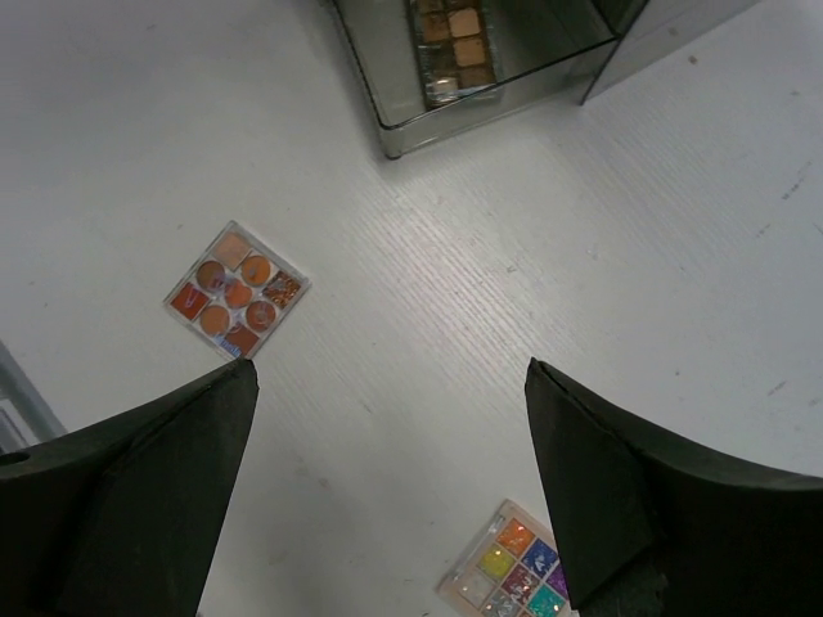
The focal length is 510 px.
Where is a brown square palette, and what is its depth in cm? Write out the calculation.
Location: (241, 288)
Opposite edges: (202, 336), (271, 251)
Apparent size = √((271 − 202)² + (336 − 251)²) = 109 px
True size ≈ 7.0 cm
Distance = focal length × true size ÷ apparent size = 510 × 7.0 ÷ 109 = 32.8 cm
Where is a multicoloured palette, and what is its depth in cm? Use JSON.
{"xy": [507, 575], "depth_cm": 30.4}
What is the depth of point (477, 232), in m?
0.332
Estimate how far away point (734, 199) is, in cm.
33.6
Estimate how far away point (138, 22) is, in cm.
34.5
